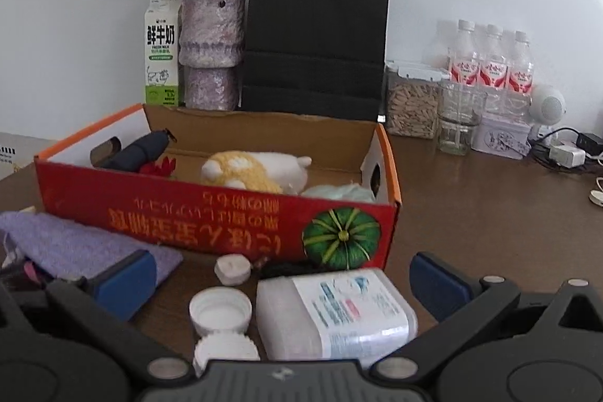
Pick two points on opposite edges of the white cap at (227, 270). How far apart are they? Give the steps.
True span ≈ 2.8 cm
Edges: (214, 270), (250, 270)
Apparent span = 250 - 214 = 36 px
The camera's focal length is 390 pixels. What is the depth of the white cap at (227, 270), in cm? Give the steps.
Depth = focal length · true span / apparent span = 390 · 2.8 / 36 = 30.3 cm
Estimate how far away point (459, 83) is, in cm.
63.6
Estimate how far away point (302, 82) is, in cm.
68.3
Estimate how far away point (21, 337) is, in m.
0.054
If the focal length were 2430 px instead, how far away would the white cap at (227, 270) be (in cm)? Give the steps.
Depth = focal length · true span / apparent span = 2430 · 2.8 / 36 = 189.0 cm
